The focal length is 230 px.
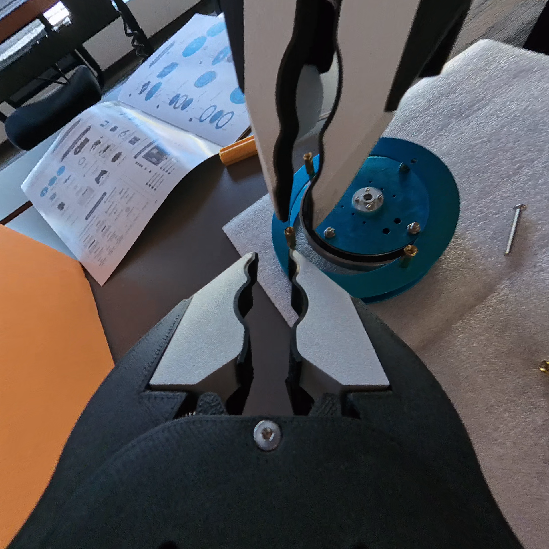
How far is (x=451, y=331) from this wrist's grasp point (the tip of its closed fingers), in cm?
11.7

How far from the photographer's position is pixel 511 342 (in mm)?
127

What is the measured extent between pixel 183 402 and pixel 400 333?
0.435 ft

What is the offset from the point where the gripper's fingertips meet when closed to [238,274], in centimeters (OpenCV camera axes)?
(-1.6, 1.4, -4.2)

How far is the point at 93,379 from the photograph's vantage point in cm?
16.8

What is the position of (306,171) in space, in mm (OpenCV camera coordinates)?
(24, -77, 173)

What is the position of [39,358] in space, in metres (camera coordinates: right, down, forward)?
(-0.148, 0.053, 0.145)

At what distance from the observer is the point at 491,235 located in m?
0.15

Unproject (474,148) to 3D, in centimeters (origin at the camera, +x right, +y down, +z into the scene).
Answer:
(15.4, -9.7, 17.8)

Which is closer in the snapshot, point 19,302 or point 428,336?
point 428,336

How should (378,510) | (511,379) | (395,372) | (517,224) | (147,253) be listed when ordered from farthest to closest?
(147,253)
(517,224)
(511,379)
(395,372)
(378,510)

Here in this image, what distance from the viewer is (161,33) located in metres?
2.25

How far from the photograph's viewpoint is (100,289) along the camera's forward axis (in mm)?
238

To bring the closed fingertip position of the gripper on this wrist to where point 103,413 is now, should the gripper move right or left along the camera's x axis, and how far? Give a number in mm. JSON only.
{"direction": "left", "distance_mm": 43}

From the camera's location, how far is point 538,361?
0.12 m

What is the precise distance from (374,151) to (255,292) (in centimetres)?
13.6

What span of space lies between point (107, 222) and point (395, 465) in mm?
320

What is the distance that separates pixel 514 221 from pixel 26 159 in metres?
0.68

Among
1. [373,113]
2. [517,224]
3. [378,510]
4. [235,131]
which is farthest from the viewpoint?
[235,131]

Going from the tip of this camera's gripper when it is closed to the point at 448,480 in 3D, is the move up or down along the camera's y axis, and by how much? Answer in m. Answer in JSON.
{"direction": "down", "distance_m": 0.056}

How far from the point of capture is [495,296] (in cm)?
13.8

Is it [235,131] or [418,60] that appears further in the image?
[235,131]

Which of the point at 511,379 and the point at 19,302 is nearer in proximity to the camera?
the point at 511,379

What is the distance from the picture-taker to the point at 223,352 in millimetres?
73

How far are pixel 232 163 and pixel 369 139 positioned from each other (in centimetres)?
19.3

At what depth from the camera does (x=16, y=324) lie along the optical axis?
5.82 inches
